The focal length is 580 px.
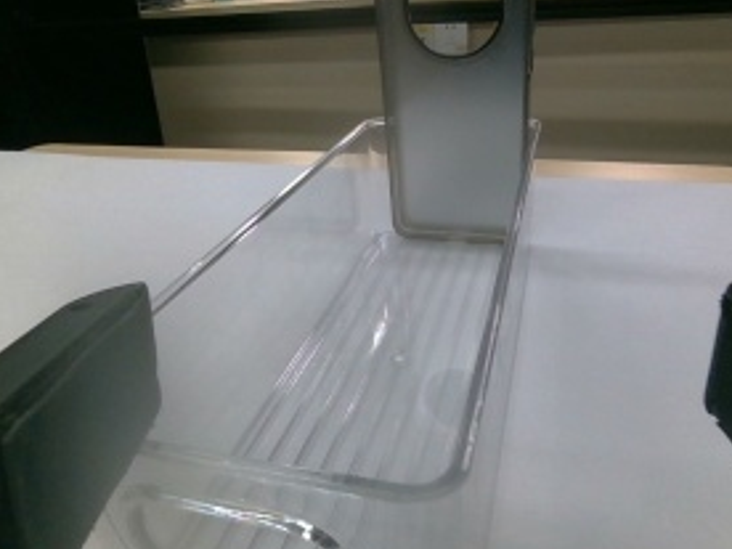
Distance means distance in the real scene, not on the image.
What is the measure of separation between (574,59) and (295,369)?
1.38 m

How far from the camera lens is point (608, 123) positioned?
143.8 cm

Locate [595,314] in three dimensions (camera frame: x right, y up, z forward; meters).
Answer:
(0.108, -0.019, 0.270)

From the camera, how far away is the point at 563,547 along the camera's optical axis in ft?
0.56

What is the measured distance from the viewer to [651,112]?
4.566ft

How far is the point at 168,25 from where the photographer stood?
4.456 feet

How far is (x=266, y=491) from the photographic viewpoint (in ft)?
0.39

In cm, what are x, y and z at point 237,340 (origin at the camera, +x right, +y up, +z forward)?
(-4.7, -2.4, 21.3)

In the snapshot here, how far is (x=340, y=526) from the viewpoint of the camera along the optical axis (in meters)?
0.12

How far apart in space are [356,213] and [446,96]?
0.08 metres

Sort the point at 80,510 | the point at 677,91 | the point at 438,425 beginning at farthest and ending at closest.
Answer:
the point at 677,91, the point at 438,425, the point at 80,510

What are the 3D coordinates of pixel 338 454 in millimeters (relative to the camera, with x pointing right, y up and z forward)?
(-10, -65, 208)

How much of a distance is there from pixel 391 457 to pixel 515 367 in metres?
0.07

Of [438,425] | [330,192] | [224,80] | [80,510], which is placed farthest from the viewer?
[224,80]

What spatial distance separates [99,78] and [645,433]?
1.51 metres

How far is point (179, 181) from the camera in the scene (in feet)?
1.61

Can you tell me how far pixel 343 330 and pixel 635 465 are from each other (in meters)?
0.14

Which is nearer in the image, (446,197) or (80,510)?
(80,510)

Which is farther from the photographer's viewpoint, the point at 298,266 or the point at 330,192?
the point at 330,192

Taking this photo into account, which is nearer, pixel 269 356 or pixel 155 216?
pixel 269 356

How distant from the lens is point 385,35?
0.990 ft

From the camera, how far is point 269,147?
1758mm

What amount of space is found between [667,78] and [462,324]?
4.443ft
